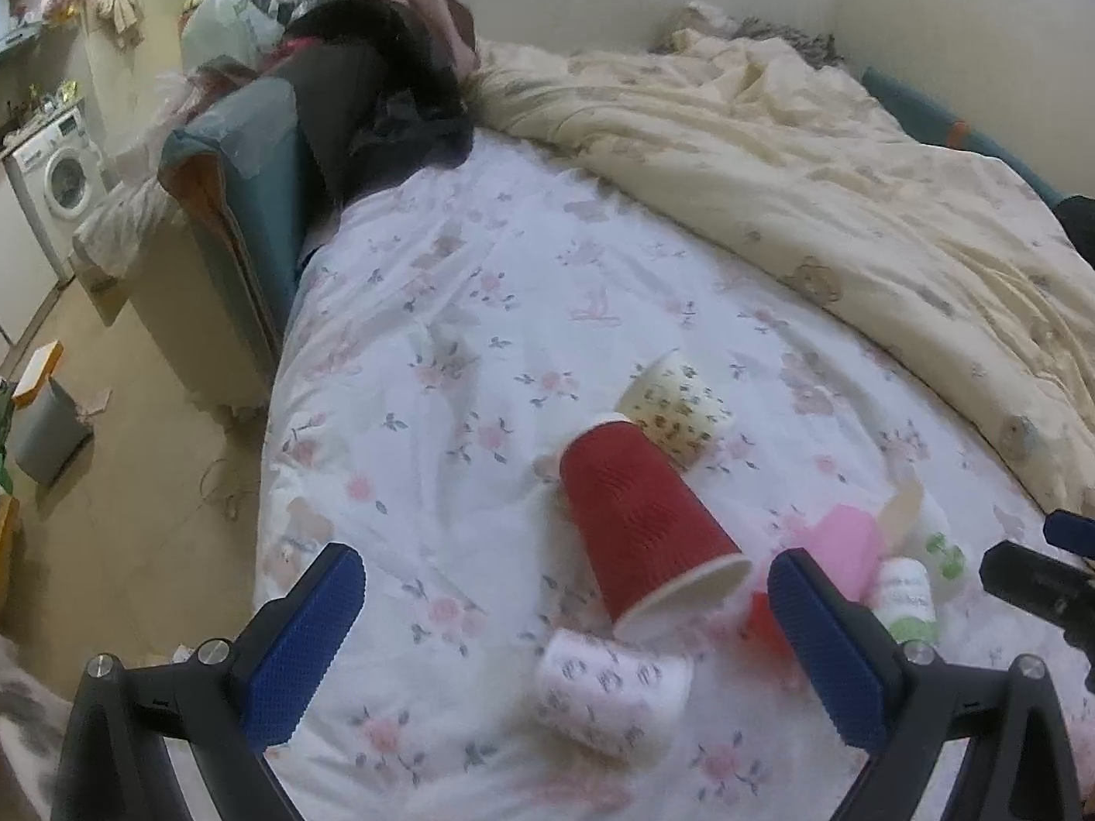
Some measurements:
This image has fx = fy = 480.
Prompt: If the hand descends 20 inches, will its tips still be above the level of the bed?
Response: no

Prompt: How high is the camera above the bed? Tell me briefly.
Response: It's 11.4 inches up.

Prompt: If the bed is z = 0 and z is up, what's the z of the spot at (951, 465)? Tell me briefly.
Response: Its height is 1.0 inches.

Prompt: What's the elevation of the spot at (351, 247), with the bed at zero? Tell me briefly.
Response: It's 0.7 inches up.

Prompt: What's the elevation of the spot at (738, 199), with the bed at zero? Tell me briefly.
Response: It's 2.8 inches up.

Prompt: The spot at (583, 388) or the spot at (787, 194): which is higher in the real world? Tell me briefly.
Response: The spot at (787, 194) is higher.

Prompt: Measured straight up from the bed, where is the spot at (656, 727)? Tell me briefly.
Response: It's 2.5 inches up.

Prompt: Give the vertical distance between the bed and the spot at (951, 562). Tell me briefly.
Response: It's 2.2 inches up.

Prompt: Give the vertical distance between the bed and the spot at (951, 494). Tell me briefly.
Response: It's 0.9 inches up.

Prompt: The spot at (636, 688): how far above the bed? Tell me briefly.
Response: Its height is 2.4 inches.

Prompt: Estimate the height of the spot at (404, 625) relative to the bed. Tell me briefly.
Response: Its height is 0.0 inches.

